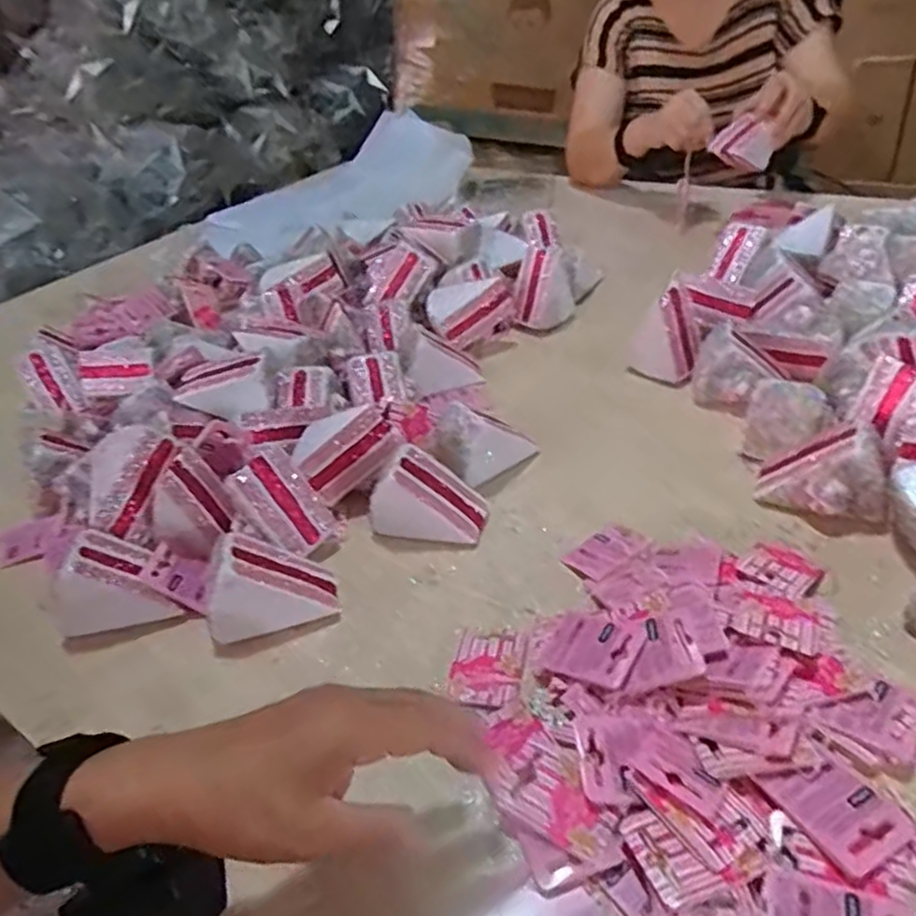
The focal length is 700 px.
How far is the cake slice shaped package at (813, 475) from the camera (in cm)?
52.3
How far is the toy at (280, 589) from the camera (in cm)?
50.2
